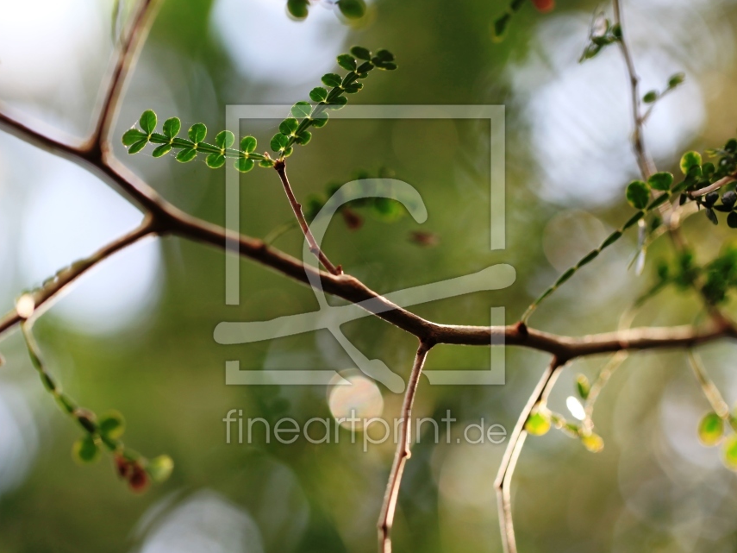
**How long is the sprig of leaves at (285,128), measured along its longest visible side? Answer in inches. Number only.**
2.4

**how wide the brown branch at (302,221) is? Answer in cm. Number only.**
0.2

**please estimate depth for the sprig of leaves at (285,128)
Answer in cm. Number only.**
16.1

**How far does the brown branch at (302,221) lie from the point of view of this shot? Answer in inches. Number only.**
6.1

